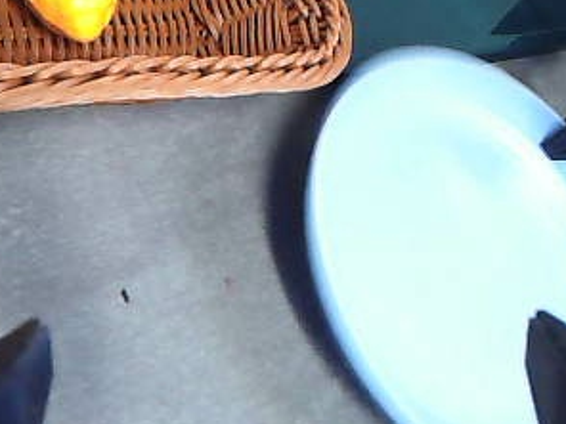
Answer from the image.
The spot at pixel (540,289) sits 16.7 inches from the camera.
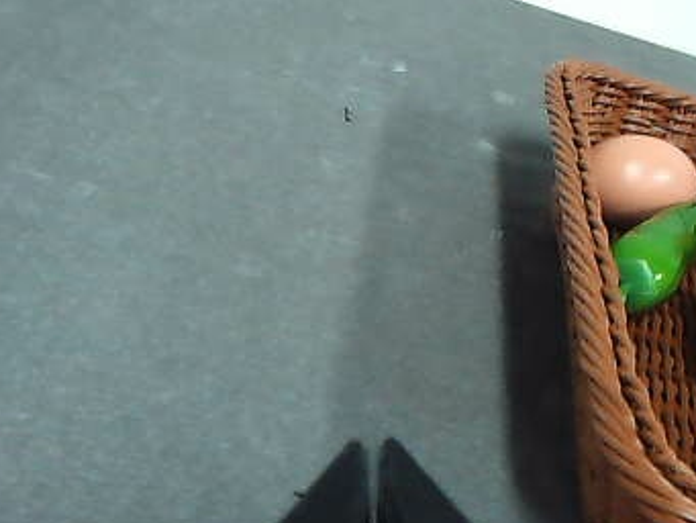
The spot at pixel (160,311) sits 12.6 inches from the camera.
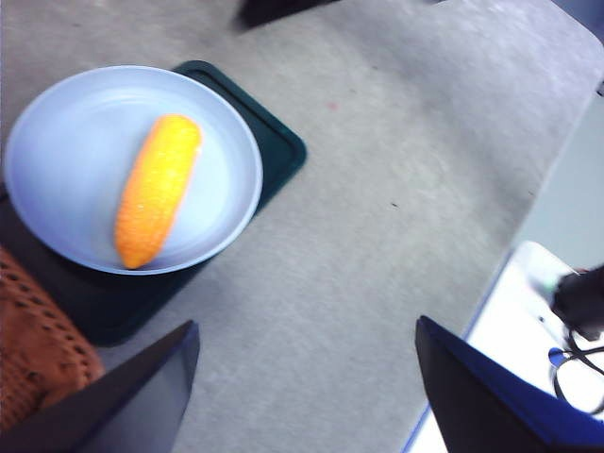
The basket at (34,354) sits 11.5 inches from the camera.
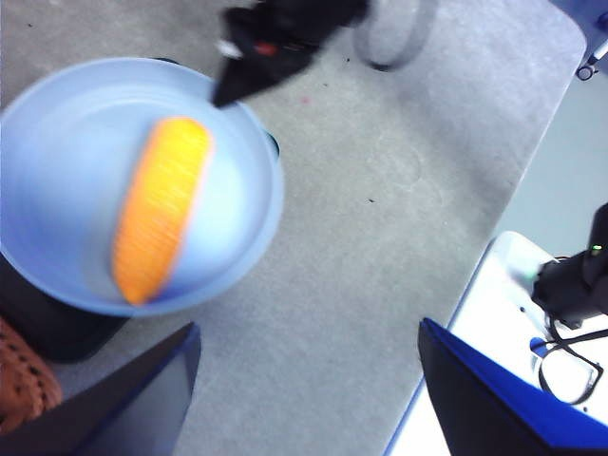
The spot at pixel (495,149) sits 20.8 inches from the camera.
